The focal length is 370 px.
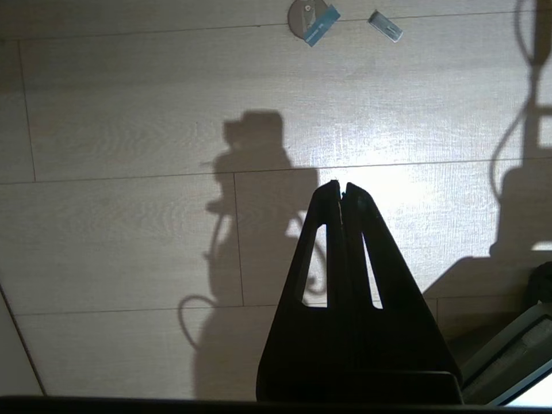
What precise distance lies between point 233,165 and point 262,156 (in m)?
0.04

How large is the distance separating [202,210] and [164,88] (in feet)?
0.58

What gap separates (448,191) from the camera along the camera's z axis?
517 millimetres

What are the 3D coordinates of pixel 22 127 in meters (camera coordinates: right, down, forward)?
(-0.363, -0.113, 0.568)

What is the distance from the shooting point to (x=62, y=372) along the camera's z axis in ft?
2.04

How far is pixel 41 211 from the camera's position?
582 millimetres

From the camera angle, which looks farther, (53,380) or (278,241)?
(53,380)

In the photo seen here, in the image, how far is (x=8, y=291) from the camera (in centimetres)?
61.4

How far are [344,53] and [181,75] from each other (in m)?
0.23

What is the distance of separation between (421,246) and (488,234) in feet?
0.32

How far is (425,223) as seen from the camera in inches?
20.68

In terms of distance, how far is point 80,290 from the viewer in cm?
59.3

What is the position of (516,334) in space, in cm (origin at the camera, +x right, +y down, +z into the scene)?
(23.2, 12.3, 33.9)

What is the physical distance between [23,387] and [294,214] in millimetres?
509

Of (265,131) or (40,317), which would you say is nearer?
(265,131)

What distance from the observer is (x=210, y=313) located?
57.2cm

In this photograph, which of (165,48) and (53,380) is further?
(53,380)

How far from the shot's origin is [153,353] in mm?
593

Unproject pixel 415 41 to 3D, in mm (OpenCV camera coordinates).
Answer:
(191, -227, 500)

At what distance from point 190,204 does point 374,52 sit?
1.099 feet

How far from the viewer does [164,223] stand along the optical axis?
0.56 meters
